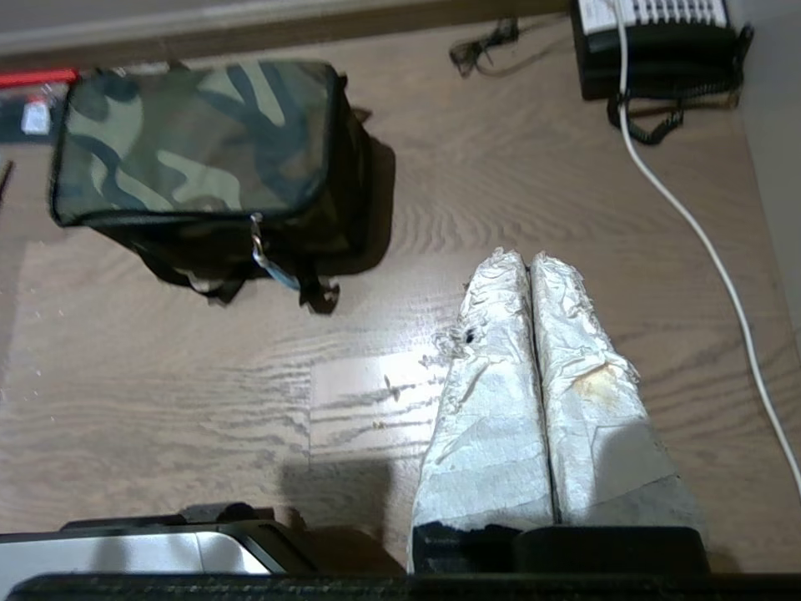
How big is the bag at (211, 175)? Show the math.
True span ≈ 28.7 cm
Edge pixels: (202, 293), (220, 67)
Apparent span = √((220 - 202)² + (293 - 67)²) = 227 px
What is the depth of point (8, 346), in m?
0.730
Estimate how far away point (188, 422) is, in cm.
67.8
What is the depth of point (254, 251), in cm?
58.7
